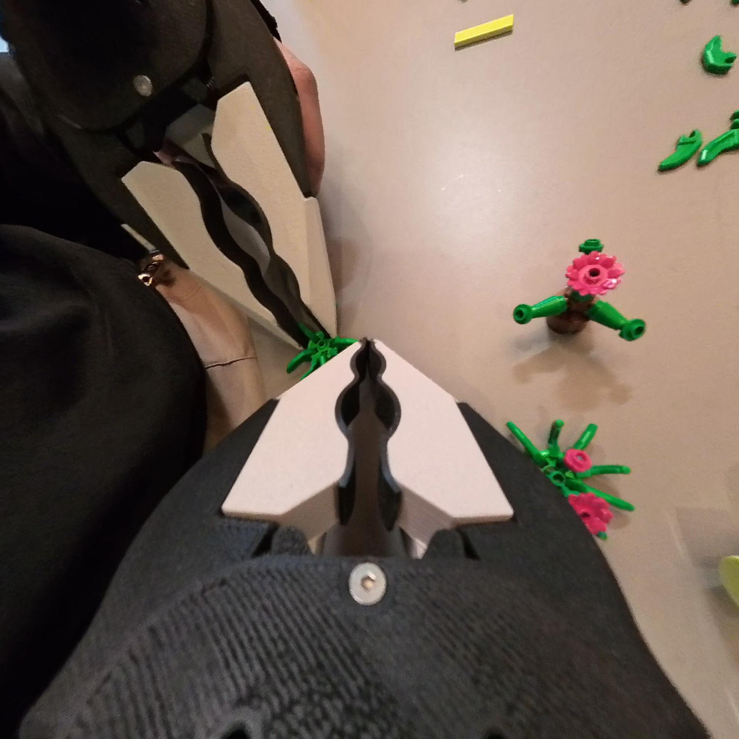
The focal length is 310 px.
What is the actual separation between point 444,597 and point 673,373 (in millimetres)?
125

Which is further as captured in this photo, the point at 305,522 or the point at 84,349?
the point at 84,349

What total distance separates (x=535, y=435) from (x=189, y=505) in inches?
4.76

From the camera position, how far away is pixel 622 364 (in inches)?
4.76

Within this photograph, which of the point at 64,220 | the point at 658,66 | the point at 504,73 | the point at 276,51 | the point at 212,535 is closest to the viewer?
the point at 212,535

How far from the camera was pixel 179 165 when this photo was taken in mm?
127

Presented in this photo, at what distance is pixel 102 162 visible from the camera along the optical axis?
123 mm

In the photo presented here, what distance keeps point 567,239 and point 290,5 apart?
31.8 cm

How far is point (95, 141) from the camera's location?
120mm

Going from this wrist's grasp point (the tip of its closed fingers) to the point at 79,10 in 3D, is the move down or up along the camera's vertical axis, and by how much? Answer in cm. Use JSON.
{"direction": "up", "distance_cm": 10.2}

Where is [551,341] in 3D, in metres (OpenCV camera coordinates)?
(0.077, -0.012, 0.132)

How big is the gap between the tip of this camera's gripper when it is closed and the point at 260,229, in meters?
0.103

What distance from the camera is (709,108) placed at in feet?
0.431

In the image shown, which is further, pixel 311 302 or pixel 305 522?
pixel 311 302

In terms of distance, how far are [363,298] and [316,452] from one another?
110 millimetres

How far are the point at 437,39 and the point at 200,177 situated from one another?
0.181m

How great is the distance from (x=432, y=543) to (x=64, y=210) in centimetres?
40.7

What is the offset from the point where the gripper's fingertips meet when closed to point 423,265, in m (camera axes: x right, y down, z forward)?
(0.028, -0.040, 0.009)

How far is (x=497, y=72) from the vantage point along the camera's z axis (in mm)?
174

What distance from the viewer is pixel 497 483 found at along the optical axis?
7.0 centimetres

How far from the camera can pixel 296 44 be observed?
246 millimetres

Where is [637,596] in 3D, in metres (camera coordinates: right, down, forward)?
(0.090, 0.076, 0.104)

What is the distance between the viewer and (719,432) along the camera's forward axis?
0.349ft

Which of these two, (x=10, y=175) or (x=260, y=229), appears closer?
(x=260, y=229)

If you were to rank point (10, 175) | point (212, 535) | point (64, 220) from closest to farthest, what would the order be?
point (212, 535), point (10, 175), point (64, 220)

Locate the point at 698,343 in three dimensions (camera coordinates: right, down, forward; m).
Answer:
(0.121, -0.009, 0.114)

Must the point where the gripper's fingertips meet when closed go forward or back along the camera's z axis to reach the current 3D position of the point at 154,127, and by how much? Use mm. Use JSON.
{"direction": "back", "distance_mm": 31}
